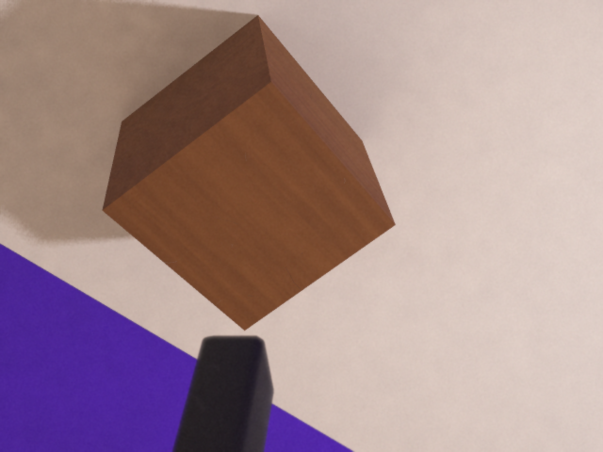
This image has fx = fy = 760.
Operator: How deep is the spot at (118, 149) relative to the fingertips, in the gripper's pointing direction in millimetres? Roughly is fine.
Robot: 108 mm.
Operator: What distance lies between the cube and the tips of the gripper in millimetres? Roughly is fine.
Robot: 102 mm.
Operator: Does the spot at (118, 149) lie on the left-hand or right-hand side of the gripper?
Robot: Left.
